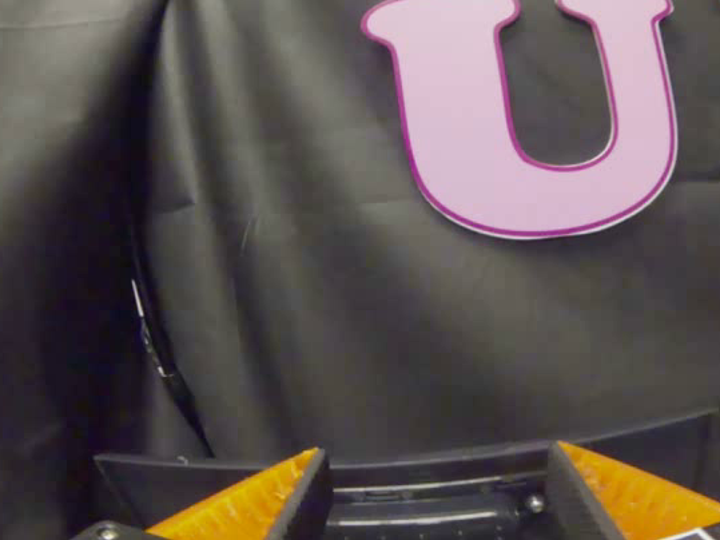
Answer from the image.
estimated 3D distance, pixel (x=207, y=35) to pixel (x=414, y=52) (mm): 220
estimated 3D distance, pixel (x=497, y=362) to pixel (x=625, y=95) (mm): 294
estimated 3D distance, pixel (x=230, y=285) to pixel (x=285, y=415) (mm): 148
nearest pick (pixel (x=414, y=52), pixel (x=230, y=285)): pixel (x=414, y=52)
distance camera to pixel (x=207, y=35) (mm): 371
pixel (x=285, y=415) z-depth (mm): 396
pixel (x=625, y=95) z distance from camera (mm): 299
